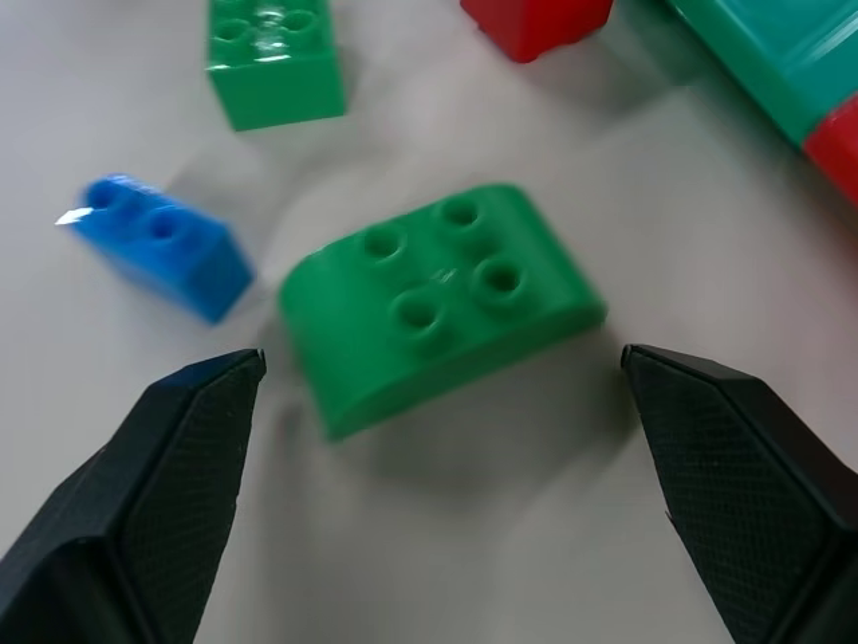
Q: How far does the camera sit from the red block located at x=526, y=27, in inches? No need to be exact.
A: 5
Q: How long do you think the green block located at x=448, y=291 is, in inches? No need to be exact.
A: 2
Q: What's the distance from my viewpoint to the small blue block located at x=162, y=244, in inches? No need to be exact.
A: 4
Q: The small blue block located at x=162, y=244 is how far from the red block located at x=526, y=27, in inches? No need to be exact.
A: 4
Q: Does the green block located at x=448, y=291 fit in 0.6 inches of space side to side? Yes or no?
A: no
